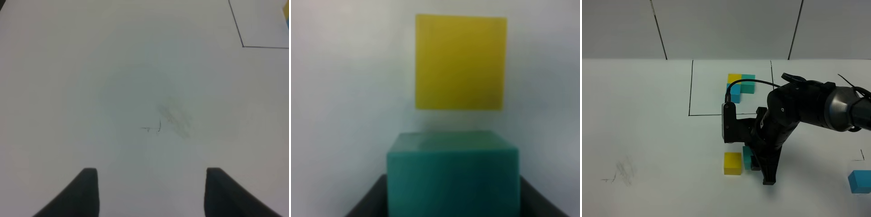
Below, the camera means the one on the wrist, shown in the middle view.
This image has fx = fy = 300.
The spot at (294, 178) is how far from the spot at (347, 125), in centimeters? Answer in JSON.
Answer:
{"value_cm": 4.1}
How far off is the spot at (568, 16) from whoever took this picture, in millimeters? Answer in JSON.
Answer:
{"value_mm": 166}
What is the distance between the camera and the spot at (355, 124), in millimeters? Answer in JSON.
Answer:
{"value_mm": 161}
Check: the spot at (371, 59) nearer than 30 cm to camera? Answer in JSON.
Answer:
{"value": true}
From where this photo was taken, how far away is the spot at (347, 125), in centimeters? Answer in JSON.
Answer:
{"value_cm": 16.1}
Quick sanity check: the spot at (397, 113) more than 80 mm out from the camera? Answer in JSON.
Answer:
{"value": true}
